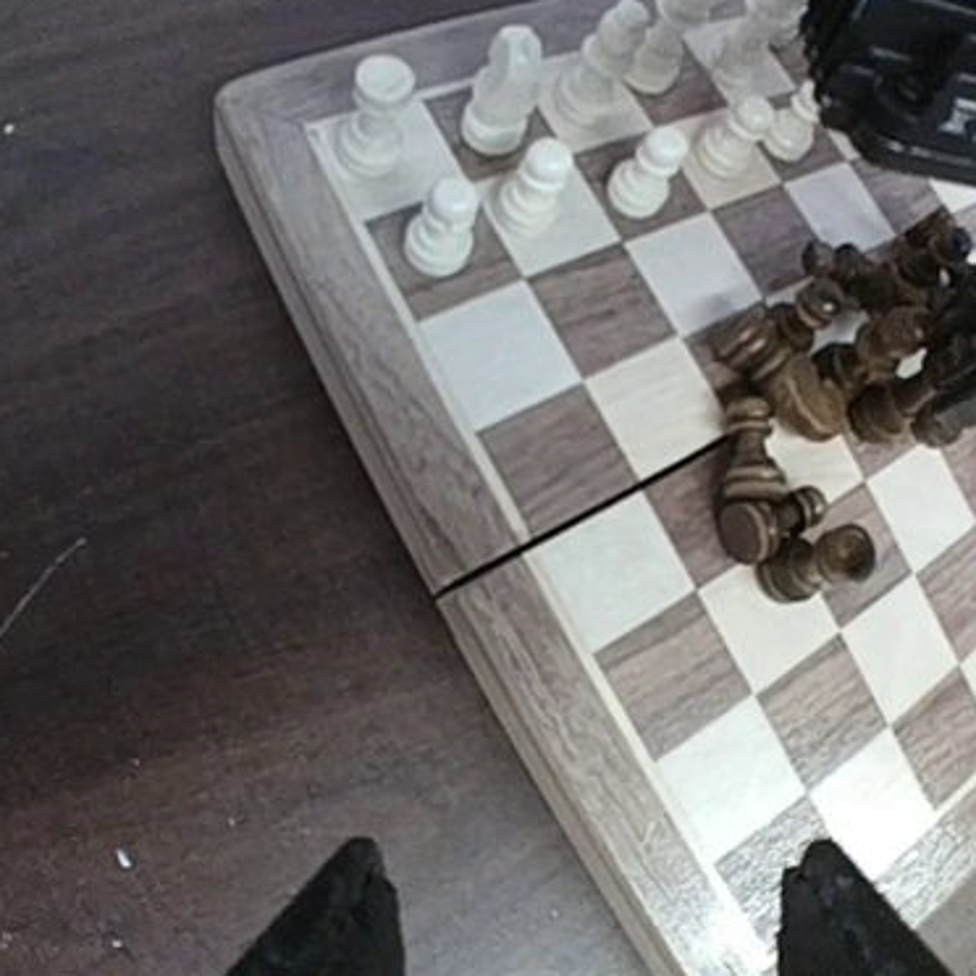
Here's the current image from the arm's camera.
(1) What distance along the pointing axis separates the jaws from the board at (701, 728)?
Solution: About 0.089 m.
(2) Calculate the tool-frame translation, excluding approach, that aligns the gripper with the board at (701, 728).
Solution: 0.026 m to the right and 0.060 m down.
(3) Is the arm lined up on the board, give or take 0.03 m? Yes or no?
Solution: No.
